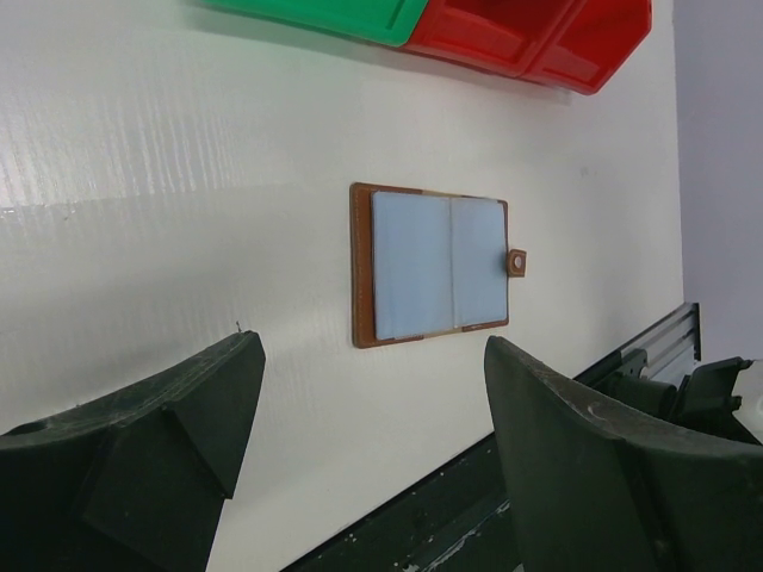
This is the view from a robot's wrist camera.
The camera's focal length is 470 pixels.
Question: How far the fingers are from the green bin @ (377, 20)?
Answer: approx 19.5 cm

